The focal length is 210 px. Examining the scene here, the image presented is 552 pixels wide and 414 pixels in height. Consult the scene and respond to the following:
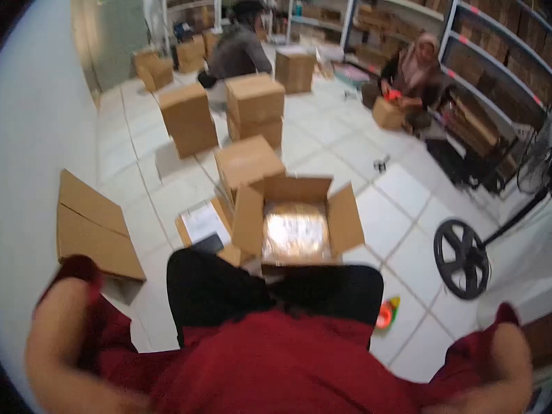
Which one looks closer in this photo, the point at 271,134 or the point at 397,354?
the point at 397,354

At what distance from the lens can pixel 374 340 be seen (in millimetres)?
582

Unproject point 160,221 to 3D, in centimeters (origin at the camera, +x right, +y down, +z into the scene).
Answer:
(-48.8, 6.2, 80.6)

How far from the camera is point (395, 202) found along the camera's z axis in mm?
895

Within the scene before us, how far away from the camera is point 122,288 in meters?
0.63

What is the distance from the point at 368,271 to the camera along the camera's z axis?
557mm

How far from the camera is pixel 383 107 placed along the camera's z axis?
1231 mm

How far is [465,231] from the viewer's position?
0.79 metres

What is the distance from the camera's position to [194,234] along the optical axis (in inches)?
31.11

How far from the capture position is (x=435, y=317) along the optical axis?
0.61 metres

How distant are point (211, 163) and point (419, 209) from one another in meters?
1.04

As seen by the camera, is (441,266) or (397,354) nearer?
(397,354)

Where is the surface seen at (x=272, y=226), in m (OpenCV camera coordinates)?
(-0.011, 0.062, 0.670)

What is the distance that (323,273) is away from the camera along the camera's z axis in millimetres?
575

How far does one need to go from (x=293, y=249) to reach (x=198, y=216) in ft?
1.43

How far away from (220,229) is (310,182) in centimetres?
93.4

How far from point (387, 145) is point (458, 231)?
0.69m

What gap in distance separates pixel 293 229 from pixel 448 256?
75.9 cm

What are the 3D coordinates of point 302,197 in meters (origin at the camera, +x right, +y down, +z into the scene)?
(0.193, -0.071, 1.539)

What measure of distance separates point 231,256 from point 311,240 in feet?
0.97
